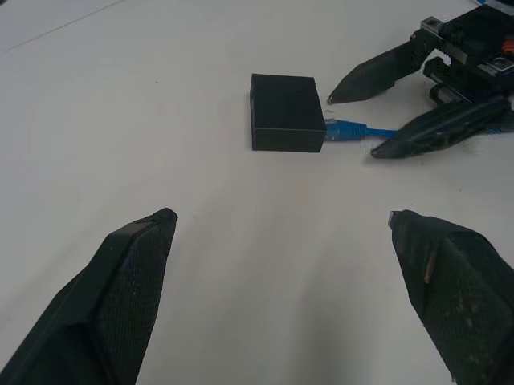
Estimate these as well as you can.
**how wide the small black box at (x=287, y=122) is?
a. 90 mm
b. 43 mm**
b

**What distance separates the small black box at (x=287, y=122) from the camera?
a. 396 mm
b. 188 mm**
b

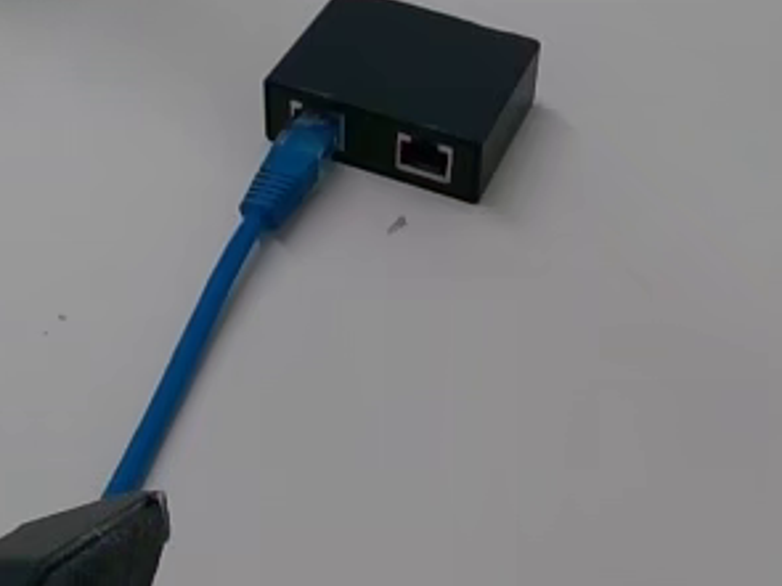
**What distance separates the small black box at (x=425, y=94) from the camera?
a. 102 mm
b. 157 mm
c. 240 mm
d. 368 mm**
c

